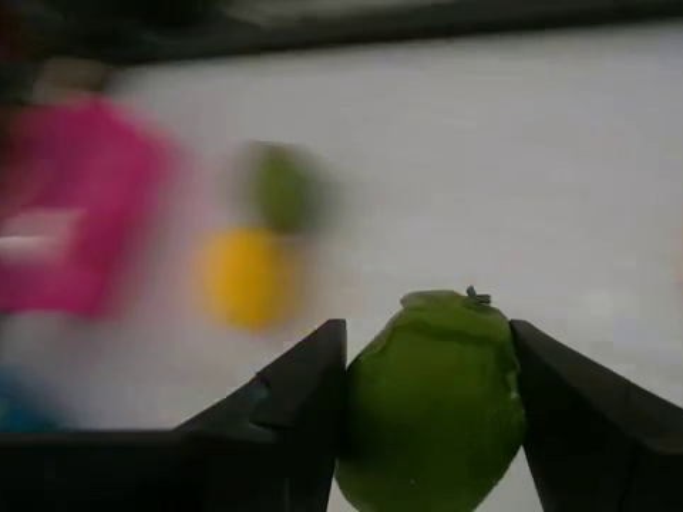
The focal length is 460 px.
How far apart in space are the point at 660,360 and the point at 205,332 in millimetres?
268

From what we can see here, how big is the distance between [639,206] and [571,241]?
0.032 metres

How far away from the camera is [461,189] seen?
247mm

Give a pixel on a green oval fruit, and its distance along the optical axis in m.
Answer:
(431, 398), 0.084 m

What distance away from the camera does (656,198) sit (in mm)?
188

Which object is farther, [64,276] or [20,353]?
[20,353]

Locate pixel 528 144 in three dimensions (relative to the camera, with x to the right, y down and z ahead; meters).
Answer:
(0.098, -0.058, 0.233)

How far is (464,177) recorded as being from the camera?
0.816 feet

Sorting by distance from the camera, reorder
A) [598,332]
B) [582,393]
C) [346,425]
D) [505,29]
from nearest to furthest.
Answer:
[582,393] → [346,425] → [598,332] → [505,29]

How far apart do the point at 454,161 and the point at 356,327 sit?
0.355 feet

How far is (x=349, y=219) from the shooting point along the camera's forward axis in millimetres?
286

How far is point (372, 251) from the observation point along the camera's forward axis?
0.879 ft

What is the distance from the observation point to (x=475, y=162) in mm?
247

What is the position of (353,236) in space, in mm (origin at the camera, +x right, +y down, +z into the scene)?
(8, -12, 280)

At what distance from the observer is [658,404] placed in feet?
0.207

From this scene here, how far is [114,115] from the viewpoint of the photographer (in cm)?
39.3

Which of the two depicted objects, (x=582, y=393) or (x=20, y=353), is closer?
(x=582, y=393)

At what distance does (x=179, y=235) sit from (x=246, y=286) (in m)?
0.143
